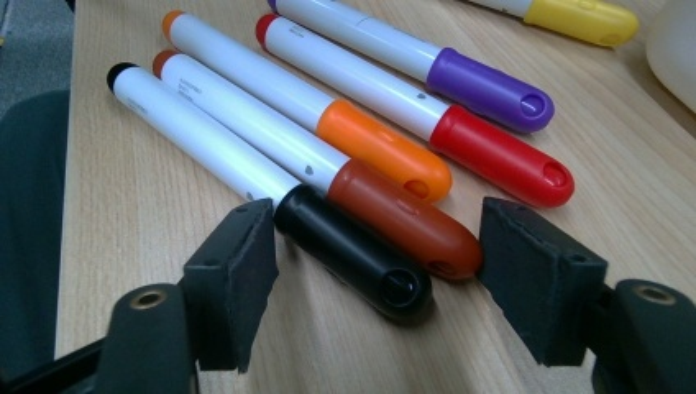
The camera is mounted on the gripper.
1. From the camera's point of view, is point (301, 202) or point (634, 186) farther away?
point (634, 186)
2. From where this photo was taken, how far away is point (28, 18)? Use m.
1.158
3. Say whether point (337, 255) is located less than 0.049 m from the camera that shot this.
No.
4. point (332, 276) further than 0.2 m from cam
No.
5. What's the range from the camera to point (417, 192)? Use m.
0.113
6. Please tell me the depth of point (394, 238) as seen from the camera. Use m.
0.101
